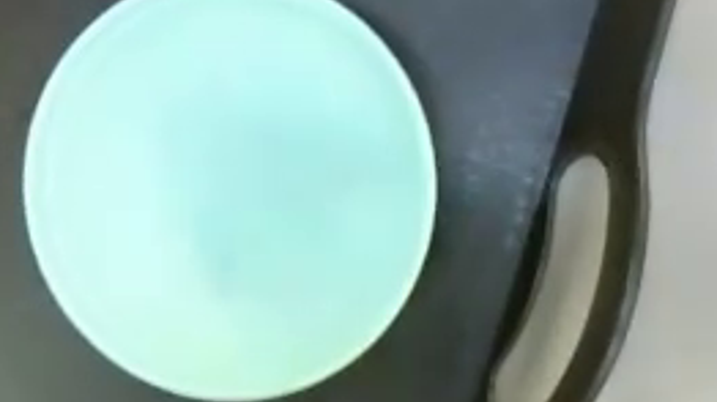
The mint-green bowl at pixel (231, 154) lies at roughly 28.7 centimetres from the camera.
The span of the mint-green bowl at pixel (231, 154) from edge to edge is 11.5 centimetres.
